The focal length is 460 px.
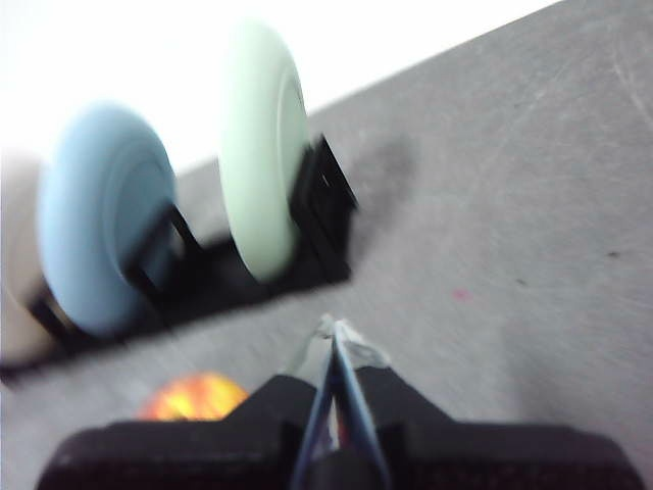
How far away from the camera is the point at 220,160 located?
0.922ft

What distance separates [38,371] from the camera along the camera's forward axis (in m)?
0.47

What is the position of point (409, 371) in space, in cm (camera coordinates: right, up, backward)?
(4.4, -7.5, -27.0)

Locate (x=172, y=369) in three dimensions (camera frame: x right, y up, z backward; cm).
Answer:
(-13.2, -10.3, -37.8)

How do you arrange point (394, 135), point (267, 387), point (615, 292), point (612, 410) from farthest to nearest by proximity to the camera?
point (394, 135), point (615, 292), point (612, 410), point (267, 387)

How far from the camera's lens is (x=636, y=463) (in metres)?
0.18

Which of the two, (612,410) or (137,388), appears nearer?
(612,410)

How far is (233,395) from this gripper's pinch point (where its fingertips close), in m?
0.13

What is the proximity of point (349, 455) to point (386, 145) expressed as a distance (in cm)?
48.0

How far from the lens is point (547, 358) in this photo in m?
0.24

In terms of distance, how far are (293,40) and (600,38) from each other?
0.41 meters

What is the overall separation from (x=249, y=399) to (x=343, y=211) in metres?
0.34

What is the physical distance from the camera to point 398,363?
0.912 ft

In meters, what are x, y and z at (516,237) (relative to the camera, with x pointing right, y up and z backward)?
(0.125, 0.004, -0.317)

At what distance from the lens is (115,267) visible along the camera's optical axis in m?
0.38

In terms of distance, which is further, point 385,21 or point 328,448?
point 385,21

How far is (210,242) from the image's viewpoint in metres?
0.49

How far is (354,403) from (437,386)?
0.583 ft

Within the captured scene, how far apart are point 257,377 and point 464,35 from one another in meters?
0.59

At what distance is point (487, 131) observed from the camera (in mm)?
451

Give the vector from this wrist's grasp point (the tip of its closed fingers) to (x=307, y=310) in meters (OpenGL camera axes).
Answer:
(-0.021, -0.027, -0.224)

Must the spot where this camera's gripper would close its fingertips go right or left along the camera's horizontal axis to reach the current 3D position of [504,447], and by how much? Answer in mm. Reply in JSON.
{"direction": "right", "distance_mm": 20}

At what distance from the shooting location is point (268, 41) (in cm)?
31.6

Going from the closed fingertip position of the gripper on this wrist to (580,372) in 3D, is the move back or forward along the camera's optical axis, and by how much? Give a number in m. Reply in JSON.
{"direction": "forward", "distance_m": 0.091}

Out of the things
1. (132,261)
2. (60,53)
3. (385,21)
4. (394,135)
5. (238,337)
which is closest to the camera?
(238,337)

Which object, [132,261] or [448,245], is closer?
[448,245]

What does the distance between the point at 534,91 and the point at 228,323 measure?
37.7cm
